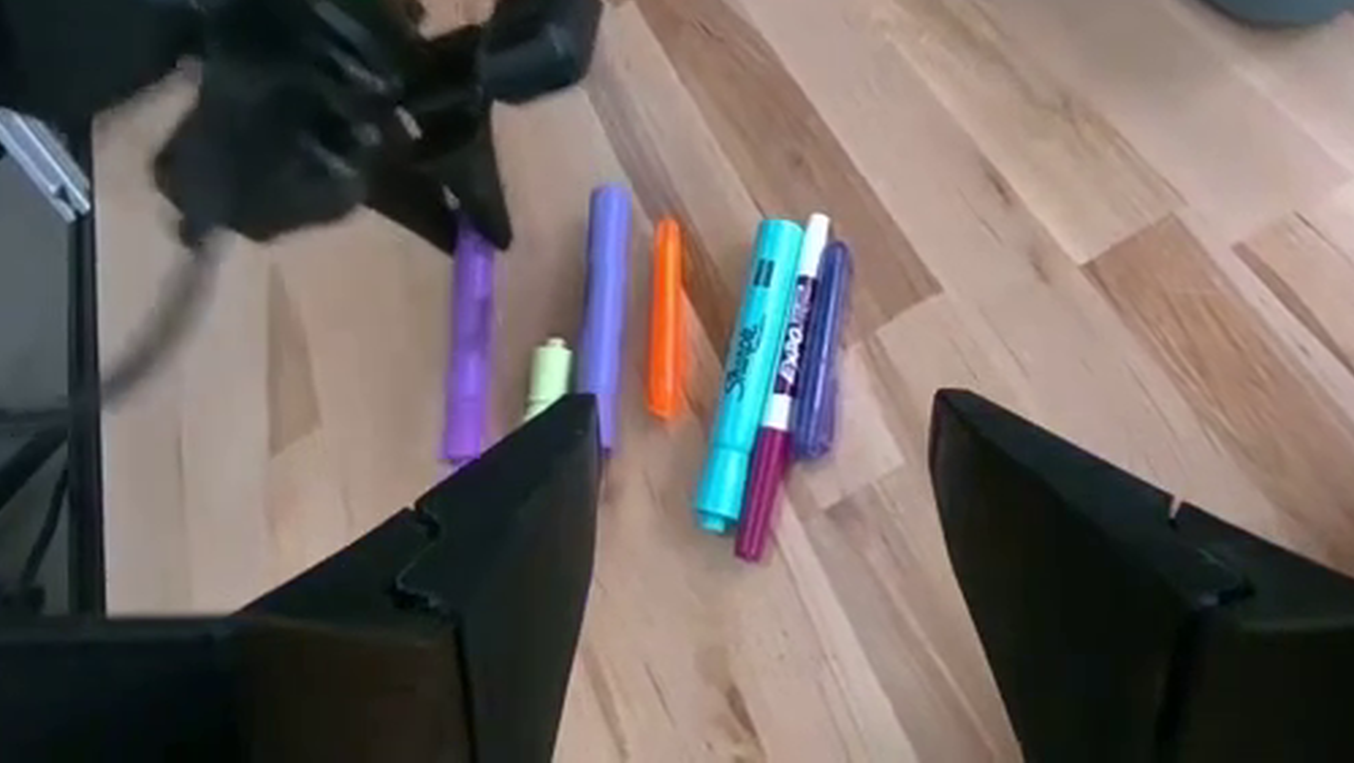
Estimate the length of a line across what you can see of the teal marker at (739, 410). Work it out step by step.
Actual size ≈ 12.2 cm
Opposite edges: (710, 531), (786, 220)
Apparent size = sqrt((786 - 710)^2 + (531 - 220)^2) = 320 px
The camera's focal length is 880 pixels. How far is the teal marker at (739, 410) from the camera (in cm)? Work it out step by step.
Distance = focal length * actual size / apparent size = 880 * 12.2 / 320 = 33.5 cm
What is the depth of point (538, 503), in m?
0.077
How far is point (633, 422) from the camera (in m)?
0.355
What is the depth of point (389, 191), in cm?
34.7
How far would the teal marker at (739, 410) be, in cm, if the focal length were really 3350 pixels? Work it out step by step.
Distance = focal length * actual size / apparent size = 3350 * 12.2 / 320 = 127.7 cm
